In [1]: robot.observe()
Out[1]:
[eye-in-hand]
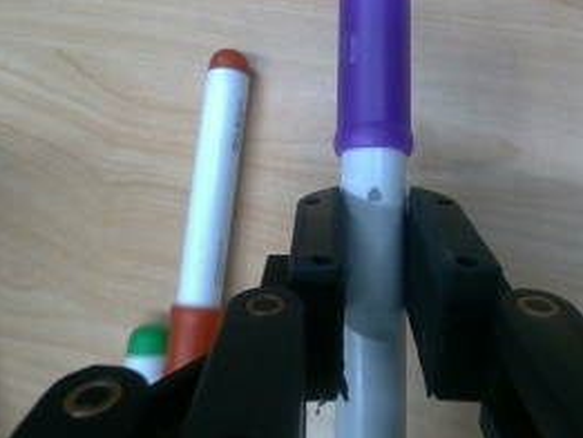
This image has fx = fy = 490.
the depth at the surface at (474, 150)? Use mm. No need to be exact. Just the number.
148
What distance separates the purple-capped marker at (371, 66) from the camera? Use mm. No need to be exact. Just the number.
97
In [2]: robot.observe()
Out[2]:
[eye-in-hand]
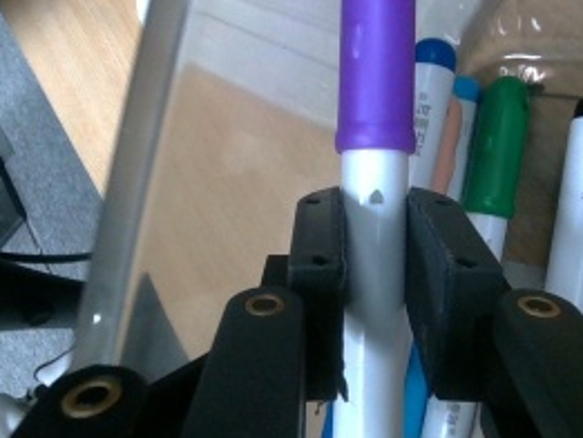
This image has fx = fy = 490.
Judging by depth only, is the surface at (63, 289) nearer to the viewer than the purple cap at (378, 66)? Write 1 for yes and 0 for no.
0
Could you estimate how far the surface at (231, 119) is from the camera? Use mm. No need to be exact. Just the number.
227
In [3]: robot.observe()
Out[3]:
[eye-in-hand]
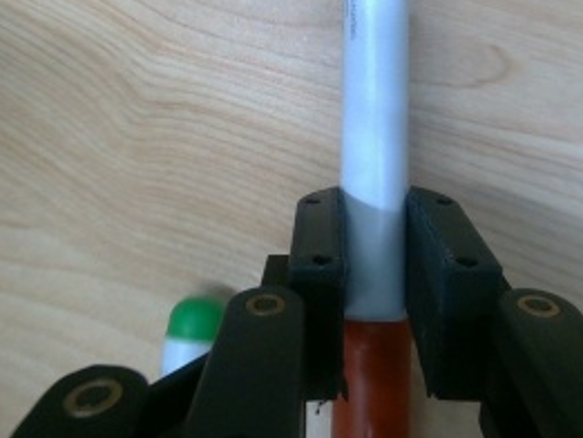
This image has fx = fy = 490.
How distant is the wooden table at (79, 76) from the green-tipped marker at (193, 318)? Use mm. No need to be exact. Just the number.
84
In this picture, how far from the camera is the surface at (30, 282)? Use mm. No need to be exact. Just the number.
146
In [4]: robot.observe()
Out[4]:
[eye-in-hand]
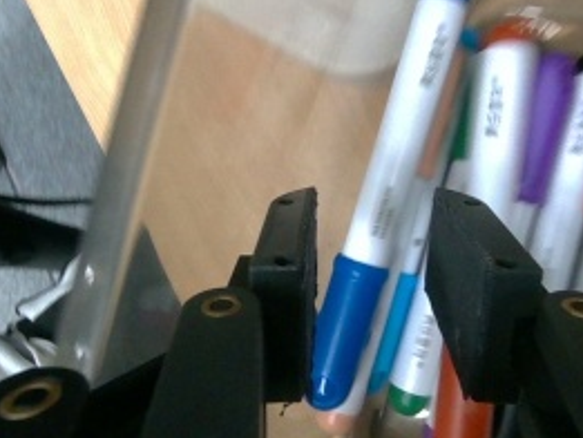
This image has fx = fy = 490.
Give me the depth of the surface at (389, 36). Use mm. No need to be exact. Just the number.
187
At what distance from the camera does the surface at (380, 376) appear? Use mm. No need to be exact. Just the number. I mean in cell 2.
93
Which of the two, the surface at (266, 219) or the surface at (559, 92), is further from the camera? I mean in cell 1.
surface at (266, 219)
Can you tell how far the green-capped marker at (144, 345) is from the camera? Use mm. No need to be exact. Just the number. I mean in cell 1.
162
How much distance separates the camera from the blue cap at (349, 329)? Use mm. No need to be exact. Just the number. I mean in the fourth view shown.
147
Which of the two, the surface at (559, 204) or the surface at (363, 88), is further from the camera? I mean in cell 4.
surface at (363, 88)
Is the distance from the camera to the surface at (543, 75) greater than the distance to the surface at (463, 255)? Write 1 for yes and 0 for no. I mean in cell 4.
1
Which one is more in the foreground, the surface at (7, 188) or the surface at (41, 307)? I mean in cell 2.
surface at (41, 307)
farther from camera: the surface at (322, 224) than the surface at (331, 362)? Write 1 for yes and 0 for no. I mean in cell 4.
1
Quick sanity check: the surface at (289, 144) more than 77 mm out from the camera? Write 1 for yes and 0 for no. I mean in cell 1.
1
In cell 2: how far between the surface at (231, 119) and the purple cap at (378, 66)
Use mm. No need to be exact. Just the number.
140
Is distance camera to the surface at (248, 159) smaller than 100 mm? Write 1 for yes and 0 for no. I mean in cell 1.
0
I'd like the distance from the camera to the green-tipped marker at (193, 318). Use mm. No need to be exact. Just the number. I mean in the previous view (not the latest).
120
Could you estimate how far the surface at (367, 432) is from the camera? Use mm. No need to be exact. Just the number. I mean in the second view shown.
93
